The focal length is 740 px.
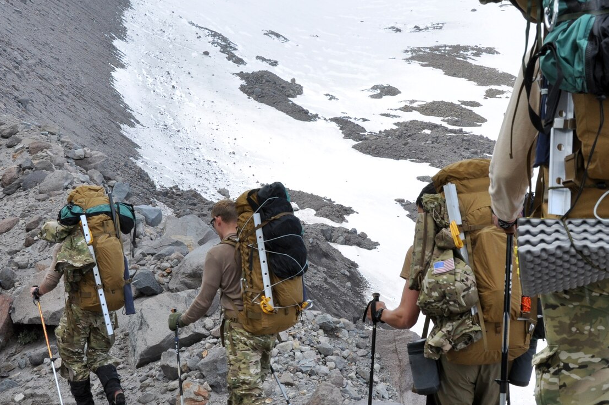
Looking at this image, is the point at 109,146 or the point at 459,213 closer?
the point at 459,213

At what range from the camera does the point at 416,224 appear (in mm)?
4066

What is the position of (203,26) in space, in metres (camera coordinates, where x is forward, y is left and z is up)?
(48.73, 6.77, 11.68)

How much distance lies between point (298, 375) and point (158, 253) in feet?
9.62

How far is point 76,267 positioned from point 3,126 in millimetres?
7946

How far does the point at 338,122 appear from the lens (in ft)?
121

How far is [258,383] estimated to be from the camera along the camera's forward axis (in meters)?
5.82

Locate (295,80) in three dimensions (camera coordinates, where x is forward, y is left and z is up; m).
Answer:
(45.10, 0.58, 7.42)

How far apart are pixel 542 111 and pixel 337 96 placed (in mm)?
41465

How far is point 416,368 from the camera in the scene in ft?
13.9

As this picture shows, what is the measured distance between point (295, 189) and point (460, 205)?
2096 centimetres

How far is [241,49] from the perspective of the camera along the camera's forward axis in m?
47.6

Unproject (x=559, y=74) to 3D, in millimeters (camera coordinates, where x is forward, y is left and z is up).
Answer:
(2516, -832, 420)

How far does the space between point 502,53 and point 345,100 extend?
25.7m

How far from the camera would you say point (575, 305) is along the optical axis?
267 centimetres

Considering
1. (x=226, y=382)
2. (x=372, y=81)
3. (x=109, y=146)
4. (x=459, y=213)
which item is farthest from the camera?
(x=372, y=81)

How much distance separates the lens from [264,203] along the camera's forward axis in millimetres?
5696

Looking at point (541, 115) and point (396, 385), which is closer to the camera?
point (541, 115)

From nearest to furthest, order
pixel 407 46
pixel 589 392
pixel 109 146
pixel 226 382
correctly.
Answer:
1. pixel 589 392
2. pixel 226 382
3. pixel 109 146
4. pixel 407 46

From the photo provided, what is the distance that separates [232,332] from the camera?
5.88 meters

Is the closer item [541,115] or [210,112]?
[541,115]

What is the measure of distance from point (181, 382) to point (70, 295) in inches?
56.3

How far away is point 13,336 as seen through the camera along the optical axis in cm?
892
